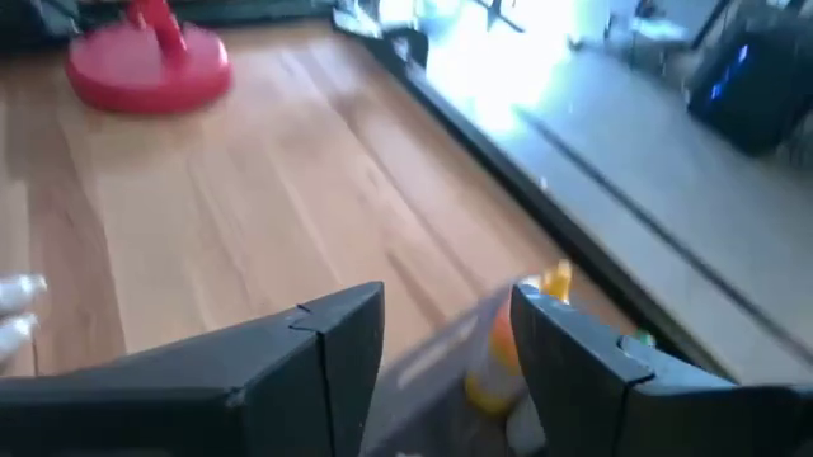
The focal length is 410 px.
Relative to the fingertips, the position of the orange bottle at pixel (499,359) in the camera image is lower.
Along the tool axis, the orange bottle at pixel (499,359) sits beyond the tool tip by 0.080 meters.
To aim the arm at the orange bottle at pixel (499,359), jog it 0.034 meters right and 0.083 meters down.
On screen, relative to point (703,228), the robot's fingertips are lower.
